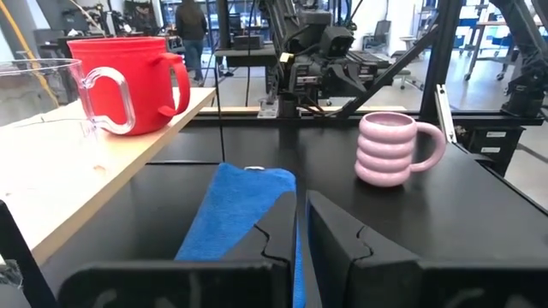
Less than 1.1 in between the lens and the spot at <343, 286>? Nope
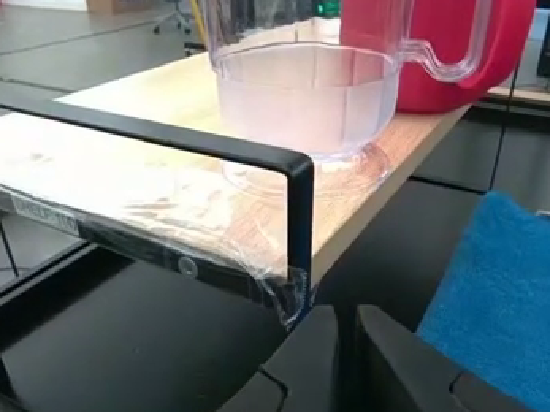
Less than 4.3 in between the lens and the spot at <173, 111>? Nope
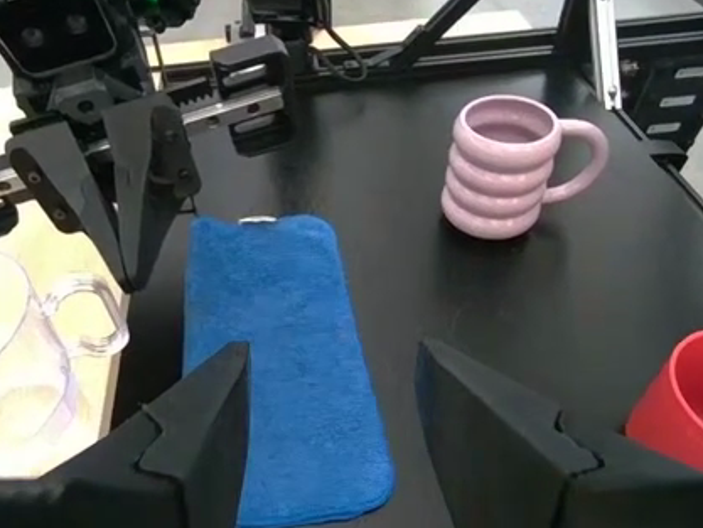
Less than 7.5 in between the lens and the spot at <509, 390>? Yep
